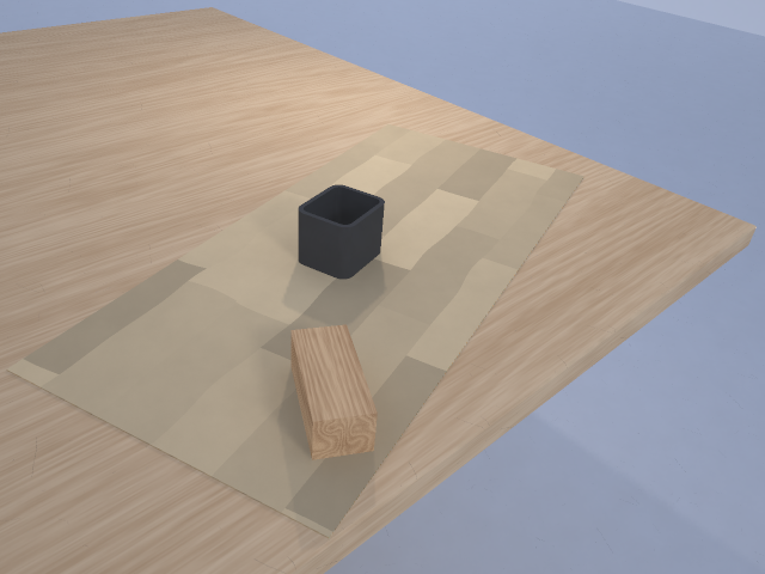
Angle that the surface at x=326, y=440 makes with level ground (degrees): 90
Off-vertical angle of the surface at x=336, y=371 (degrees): 90
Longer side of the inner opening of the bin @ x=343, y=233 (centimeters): 6.2
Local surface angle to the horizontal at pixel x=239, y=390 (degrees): 0
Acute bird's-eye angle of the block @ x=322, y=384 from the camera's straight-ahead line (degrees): 17
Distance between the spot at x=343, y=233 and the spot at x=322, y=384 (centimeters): 18.2
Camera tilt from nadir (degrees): 56
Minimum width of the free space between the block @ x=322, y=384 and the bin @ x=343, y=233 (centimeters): 11.4
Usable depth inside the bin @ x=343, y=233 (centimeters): 5.1
